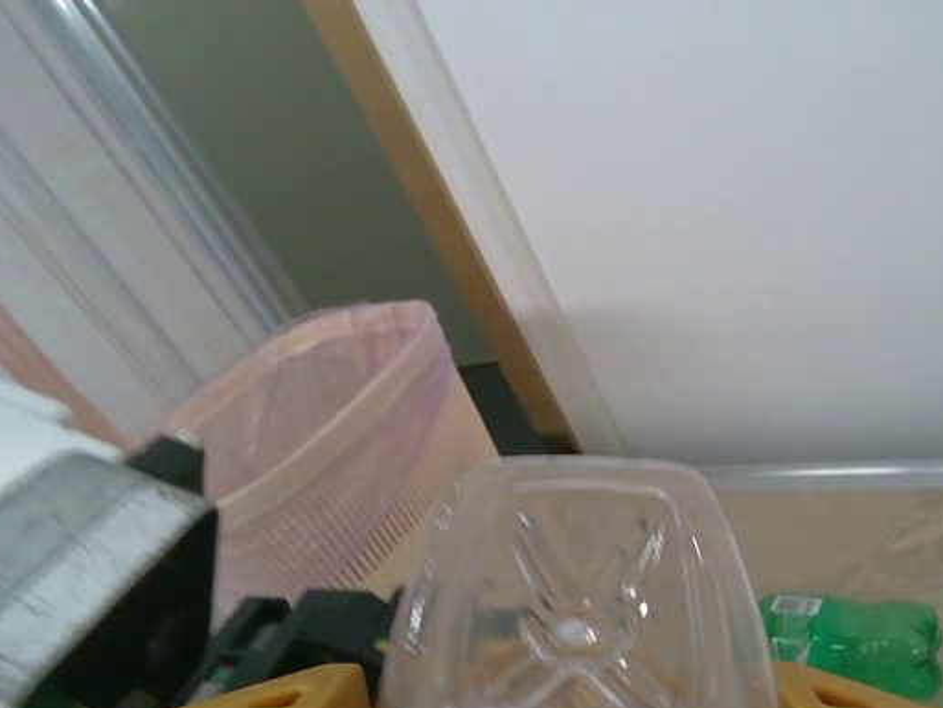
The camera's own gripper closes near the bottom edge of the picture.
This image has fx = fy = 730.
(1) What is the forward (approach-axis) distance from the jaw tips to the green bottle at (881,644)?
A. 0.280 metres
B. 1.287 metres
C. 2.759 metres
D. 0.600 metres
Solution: A
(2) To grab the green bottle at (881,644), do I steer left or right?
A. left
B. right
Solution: B
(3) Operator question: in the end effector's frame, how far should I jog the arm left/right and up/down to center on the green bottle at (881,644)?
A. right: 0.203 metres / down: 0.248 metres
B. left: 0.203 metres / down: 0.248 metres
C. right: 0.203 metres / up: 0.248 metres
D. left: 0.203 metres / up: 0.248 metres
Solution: A
